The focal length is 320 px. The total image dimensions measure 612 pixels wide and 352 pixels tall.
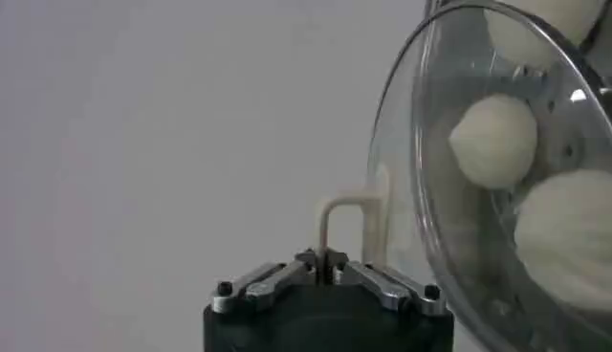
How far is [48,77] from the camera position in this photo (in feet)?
1.674

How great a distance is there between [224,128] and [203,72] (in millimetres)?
96

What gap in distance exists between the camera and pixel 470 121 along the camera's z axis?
26.8 centimetres

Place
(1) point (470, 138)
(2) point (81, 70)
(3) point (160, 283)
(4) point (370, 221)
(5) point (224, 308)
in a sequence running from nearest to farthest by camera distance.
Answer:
(5) point (224, 308)
(4) point (370, 221)
(1) point (470, 138)
(2) point (81, 70)
(3) point (160, 283)

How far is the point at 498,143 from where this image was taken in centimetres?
24.7

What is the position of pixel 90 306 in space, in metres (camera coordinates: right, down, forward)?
(-0.396, 0.231, 0.573)

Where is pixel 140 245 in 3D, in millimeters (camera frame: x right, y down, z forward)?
(-296, 115, 557)

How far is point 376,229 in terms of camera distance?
212 mm

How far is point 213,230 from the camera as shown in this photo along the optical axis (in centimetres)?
54.9

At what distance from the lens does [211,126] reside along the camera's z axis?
0.525 meters

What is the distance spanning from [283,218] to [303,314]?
415mm

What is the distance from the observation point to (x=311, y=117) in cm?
51.8

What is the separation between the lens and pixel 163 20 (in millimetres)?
495

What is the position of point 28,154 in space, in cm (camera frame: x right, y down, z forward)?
(-47.4, -4.4, 53.3)

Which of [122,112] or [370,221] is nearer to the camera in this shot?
[370,221]

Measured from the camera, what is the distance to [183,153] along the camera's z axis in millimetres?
533

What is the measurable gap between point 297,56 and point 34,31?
16.52 inches

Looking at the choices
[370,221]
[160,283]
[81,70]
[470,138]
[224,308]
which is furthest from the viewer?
[160,283]

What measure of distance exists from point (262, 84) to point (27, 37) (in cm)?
38.1

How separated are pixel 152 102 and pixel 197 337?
1.384 ft

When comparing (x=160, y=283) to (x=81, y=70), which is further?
(x=160, y=283)

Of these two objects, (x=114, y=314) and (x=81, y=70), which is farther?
(x=114, y=314)

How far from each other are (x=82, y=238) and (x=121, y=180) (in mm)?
131
